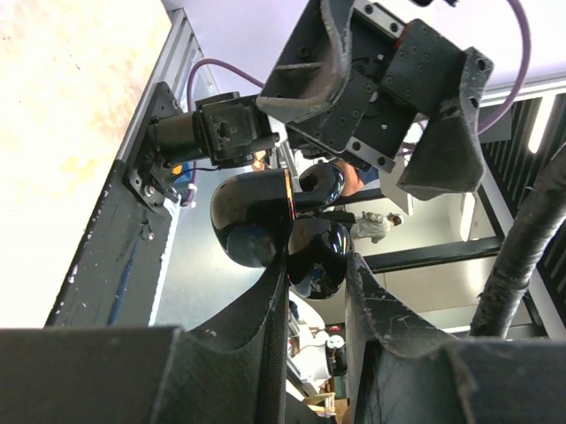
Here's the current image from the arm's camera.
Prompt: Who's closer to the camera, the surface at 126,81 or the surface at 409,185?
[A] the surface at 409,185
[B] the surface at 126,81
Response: A

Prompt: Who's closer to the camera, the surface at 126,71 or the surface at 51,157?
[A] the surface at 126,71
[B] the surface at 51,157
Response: B

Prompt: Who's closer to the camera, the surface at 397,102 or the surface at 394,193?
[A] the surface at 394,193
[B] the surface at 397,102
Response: B

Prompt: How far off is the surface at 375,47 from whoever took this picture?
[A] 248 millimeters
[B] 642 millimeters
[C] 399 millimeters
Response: A

